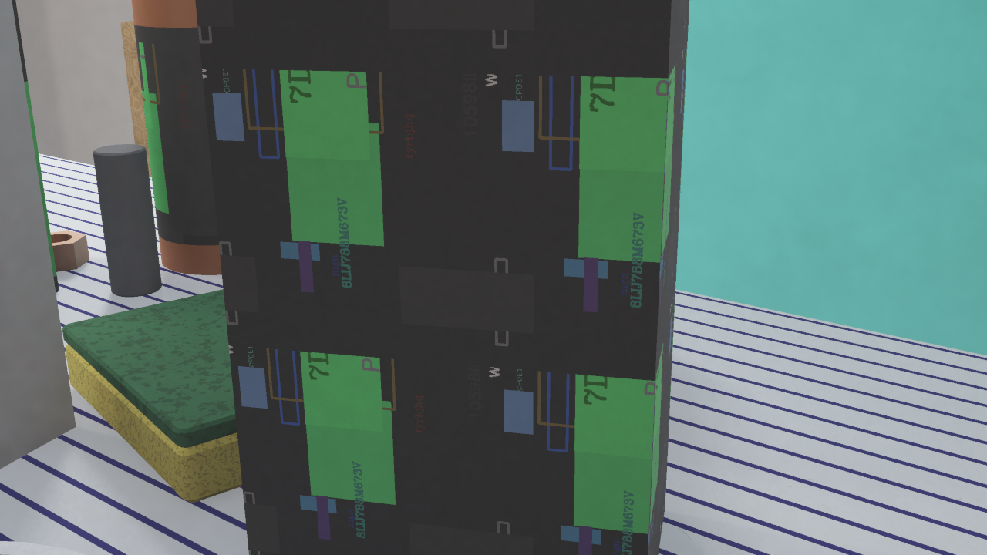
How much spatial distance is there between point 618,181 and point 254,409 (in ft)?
0.328

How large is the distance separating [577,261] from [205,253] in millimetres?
331

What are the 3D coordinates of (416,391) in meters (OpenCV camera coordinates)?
(-0.017, 0.025, 0.228)

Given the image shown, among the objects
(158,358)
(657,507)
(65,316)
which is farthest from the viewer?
(65,316)

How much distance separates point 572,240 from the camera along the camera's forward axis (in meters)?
0.210

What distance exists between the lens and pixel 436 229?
0.215 meters

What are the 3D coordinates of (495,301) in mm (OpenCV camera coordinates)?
(0, 5, 217)

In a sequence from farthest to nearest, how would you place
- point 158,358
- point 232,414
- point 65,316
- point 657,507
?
point 65,316 > point 158,358 > point 232,414 > point 657,507

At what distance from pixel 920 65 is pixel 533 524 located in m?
0.487

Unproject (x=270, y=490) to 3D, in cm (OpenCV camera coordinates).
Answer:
(-5.3, 5.0, 24.6)

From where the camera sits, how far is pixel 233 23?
212mm

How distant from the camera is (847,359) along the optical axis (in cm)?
40.0

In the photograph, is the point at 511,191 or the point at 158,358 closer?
the point at 511,191

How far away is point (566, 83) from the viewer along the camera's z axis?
20.0 cm

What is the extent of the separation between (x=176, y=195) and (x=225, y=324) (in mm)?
145

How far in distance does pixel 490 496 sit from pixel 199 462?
10.8cm

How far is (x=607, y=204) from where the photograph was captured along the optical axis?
0.206 m

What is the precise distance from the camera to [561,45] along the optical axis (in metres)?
0.198

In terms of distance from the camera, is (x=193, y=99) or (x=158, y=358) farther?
(x=193, y=99)

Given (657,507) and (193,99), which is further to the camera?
(193,99)

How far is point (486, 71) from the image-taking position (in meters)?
0.203

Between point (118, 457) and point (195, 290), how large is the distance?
164 millimetres

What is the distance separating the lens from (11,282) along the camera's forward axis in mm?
320
